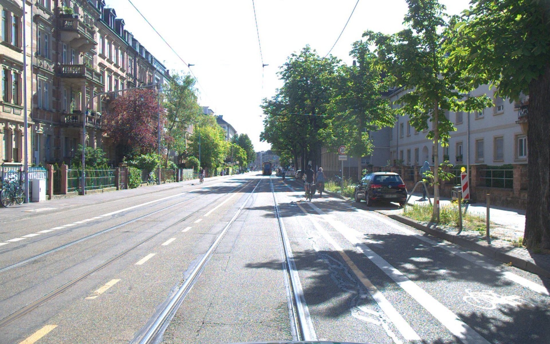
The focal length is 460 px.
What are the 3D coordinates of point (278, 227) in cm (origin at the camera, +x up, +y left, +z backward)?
(-144, 2, -1211)

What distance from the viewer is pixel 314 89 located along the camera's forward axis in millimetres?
49172

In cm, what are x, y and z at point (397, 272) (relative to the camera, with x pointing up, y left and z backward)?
(-144, -173, -678)

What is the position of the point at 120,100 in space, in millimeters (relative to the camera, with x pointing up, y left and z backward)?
(6099, 14930, -43301)

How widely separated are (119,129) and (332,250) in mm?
37005

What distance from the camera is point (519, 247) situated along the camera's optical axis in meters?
8.29

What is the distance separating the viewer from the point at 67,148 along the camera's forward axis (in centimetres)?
3847

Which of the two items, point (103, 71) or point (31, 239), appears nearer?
point (31, 239)

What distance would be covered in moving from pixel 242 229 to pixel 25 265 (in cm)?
533

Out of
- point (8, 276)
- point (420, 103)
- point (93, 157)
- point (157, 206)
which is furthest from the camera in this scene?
point (93, 157)

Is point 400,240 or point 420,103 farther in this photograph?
point 420,103

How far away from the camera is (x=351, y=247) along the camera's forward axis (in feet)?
28.9

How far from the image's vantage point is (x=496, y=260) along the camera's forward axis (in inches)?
311

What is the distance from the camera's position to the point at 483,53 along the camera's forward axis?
320 inches

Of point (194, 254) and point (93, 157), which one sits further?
point (93, 157)

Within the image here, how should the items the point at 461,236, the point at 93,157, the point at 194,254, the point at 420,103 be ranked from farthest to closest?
the point at 93,157
the point at 420,103
the point at 461,236
the point at 194,254

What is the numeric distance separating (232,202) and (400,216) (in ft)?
27.6

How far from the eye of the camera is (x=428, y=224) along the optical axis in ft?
40.5

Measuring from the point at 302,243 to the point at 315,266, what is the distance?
84.0 inches

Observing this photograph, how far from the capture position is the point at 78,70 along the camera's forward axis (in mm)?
37121

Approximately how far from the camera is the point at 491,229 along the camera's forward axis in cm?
1108

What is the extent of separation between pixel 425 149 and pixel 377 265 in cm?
4109

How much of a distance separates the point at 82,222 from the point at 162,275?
24.5 ft
